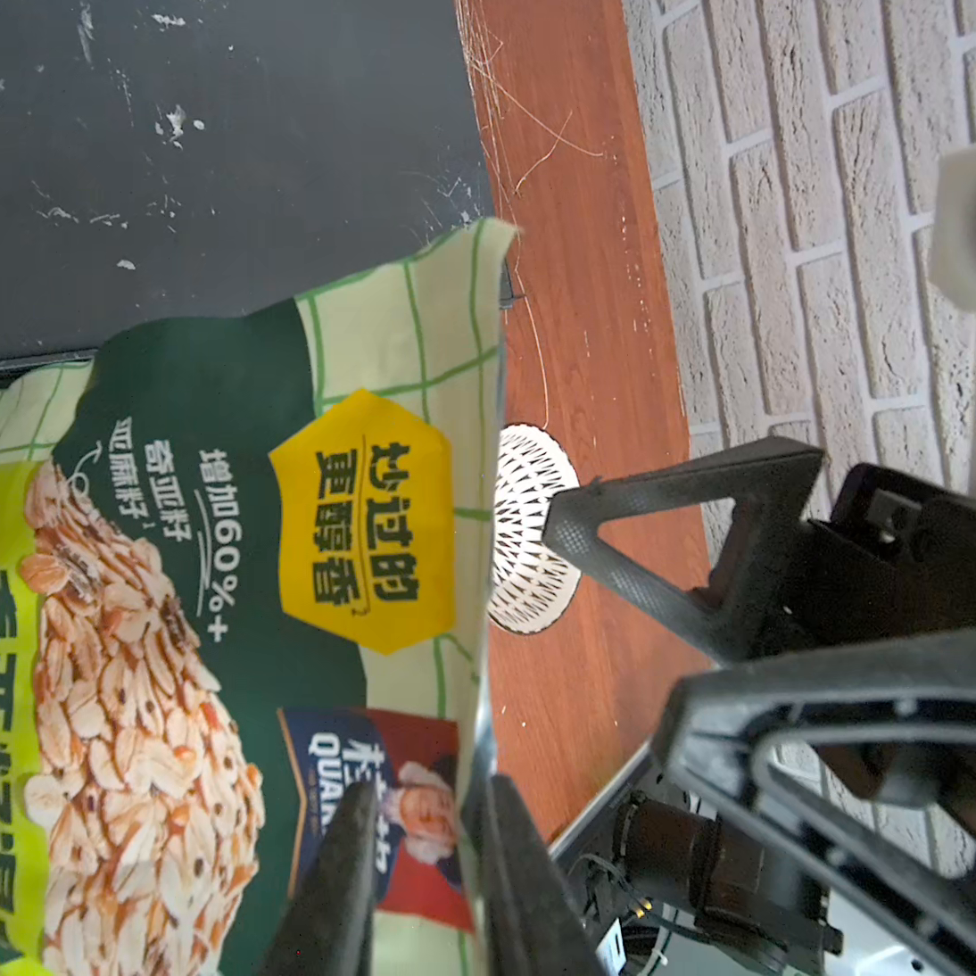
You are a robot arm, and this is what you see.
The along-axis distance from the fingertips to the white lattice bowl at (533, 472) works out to 28.0 cm.
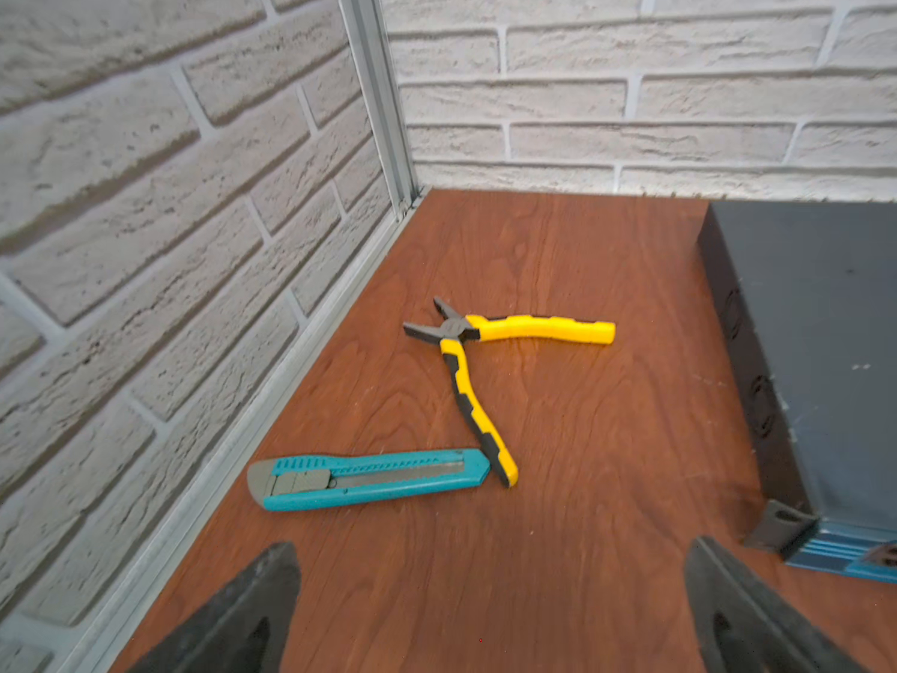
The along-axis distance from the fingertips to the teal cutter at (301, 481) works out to 12.8 cm.
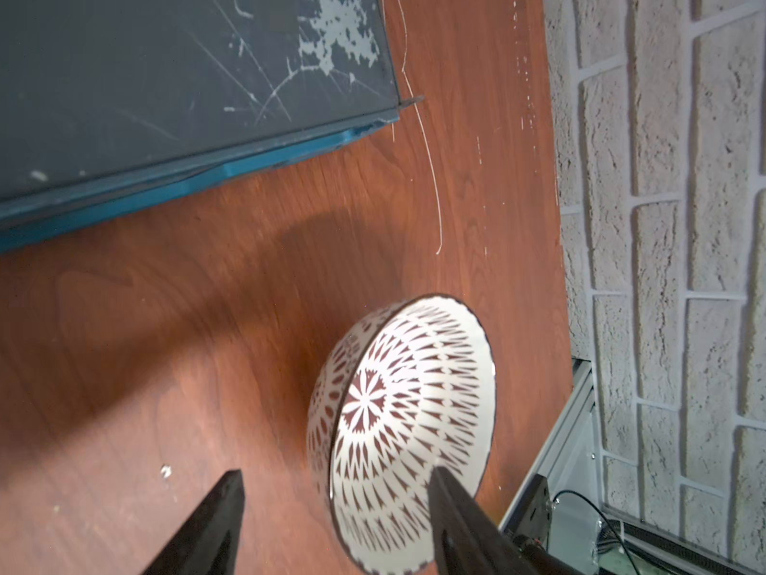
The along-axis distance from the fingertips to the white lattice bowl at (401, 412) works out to 7.6 cm.
